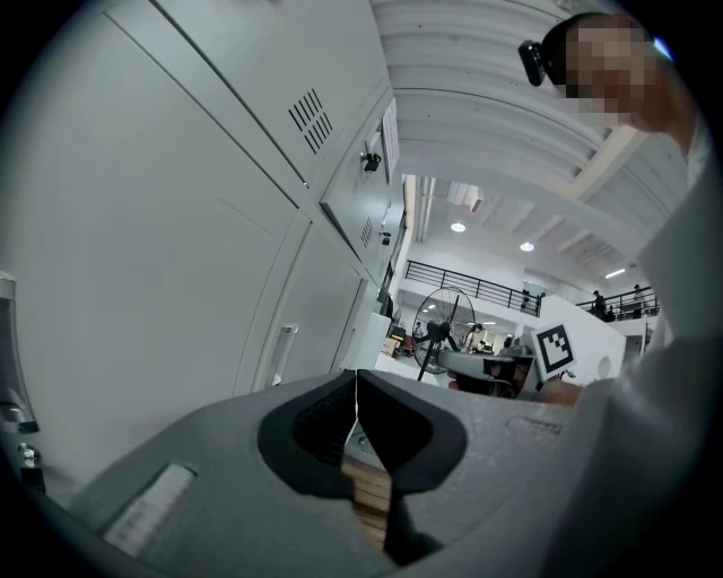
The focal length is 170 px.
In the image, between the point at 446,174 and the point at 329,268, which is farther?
the point at 446,174

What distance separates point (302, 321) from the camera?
10.41 inches

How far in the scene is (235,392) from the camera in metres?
0.158

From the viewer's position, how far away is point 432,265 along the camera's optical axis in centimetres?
591.9

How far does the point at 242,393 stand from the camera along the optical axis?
16.9cm

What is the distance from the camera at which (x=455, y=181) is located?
1286 mm

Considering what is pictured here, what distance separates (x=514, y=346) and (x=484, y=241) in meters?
6.687

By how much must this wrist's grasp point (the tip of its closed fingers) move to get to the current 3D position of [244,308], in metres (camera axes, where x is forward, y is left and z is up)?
(0.049, 0.129, 0.030)

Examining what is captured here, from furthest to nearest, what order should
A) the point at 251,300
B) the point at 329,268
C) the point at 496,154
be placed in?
the point at 496,154 → the point at 329,268 → the point at 251,300

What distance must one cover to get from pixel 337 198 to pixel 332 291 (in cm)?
17.6

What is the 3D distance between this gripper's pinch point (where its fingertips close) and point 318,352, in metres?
0.268

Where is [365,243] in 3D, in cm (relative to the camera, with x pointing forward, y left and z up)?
(44.0, -1.4, 11.5)

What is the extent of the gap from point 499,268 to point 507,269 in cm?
31.5

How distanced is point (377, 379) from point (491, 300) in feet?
22.941

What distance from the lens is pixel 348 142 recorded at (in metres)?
0.237

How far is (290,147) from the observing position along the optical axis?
0.148 m

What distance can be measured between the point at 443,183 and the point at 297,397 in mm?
5085

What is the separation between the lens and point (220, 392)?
0.454 feet

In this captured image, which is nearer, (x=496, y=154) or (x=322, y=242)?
(x=322, y=242)

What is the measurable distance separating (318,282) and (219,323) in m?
0.166

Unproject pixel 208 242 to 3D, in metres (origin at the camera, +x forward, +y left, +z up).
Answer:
(0.108, 0.122, 0.036)

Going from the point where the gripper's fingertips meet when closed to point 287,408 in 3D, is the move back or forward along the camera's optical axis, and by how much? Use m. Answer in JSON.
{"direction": "back", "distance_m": 0.050}

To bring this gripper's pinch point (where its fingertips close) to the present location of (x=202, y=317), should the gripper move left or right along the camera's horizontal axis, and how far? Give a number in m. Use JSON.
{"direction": "left", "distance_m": 0.144}

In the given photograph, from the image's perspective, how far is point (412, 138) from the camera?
127.0 cm

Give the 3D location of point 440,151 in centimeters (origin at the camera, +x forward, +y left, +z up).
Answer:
(119.8, -71.0, 120.5)

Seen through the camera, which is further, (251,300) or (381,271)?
(381,271)

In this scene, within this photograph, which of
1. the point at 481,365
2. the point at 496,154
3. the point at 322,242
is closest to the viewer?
the point at 481,365
